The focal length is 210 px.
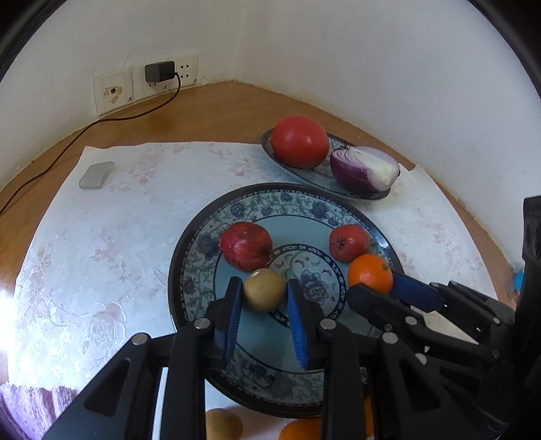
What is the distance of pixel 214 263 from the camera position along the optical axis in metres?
0.135

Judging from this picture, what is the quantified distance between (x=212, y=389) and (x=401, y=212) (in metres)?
0.274

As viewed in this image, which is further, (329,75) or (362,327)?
(329,75)

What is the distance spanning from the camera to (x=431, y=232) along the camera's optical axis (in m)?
0.214

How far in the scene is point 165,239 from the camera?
147 millimetres

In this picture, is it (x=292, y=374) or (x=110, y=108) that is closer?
(x=292, y=374)

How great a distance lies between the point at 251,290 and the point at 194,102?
398 millimetres

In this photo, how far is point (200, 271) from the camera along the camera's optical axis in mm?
127

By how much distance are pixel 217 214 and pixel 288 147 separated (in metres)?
0.107

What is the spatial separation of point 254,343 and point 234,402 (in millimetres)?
40

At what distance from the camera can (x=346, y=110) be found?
1.343 ft

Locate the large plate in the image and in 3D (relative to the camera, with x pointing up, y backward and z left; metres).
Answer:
[189, 257], at (-0.017, -0.126, 0.046)

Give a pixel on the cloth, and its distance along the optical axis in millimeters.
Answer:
(101,237), 135 millimeters

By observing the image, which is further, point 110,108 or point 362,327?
point 110,108

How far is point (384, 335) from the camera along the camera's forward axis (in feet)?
0.214

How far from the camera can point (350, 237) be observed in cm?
14.0

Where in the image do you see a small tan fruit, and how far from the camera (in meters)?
[264, 288], 0.110 meters

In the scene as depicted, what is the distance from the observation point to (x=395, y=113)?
0.340m

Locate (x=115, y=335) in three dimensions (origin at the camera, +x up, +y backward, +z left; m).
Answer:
(-0.066, -0.095, 0.092)

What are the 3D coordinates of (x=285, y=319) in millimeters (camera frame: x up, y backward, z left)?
(-55, -122, -15)
